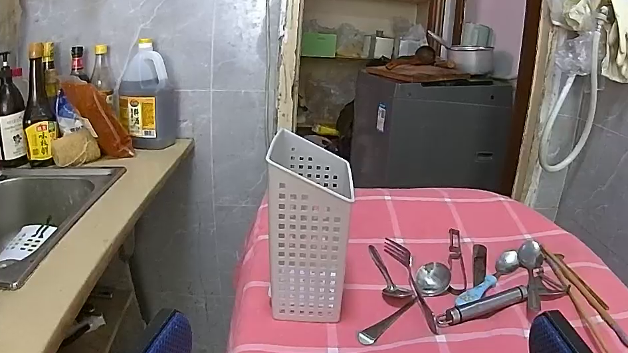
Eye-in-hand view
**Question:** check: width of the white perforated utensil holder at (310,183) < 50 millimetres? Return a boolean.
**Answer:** false

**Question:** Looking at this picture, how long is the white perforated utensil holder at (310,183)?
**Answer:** ~192 millimetres

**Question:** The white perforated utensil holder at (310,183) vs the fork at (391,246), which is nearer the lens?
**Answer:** the white perforated utensil holder

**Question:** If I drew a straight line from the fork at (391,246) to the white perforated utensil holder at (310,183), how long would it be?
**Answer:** ~246 millimetres

